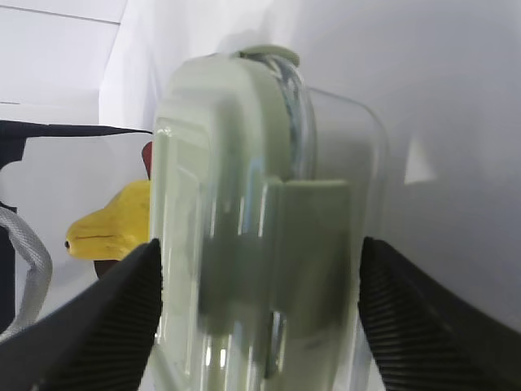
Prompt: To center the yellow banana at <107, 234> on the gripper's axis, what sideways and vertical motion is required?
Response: 10.3 cm to the left and 7.7 cm down.

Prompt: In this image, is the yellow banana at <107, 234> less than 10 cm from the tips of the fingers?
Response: No.

